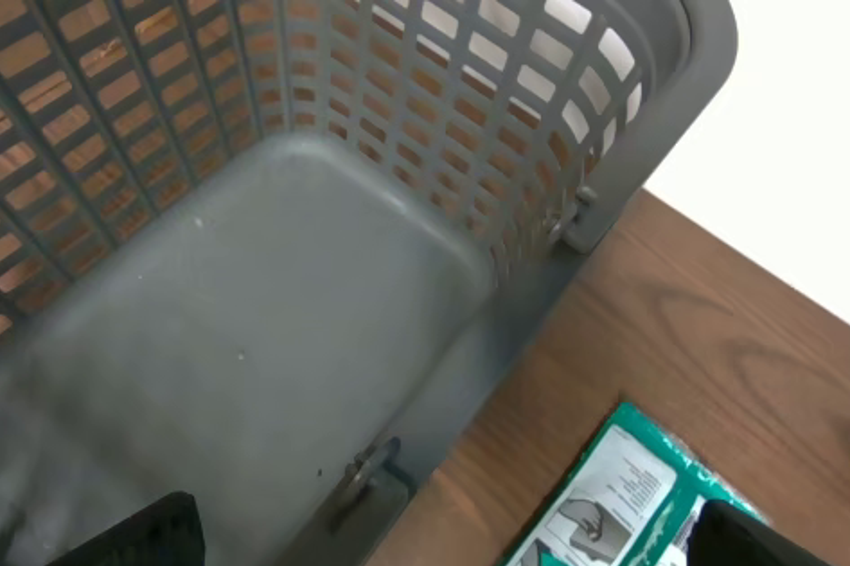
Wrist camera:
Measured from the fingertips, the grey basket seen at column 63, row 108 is 341 millimetres away.
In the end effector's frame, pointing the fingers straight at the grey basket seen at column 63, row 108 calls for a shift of 212 millimetres left and 39 millimetres up.
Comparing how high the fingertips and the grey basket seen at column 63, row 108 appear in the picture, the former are lower.
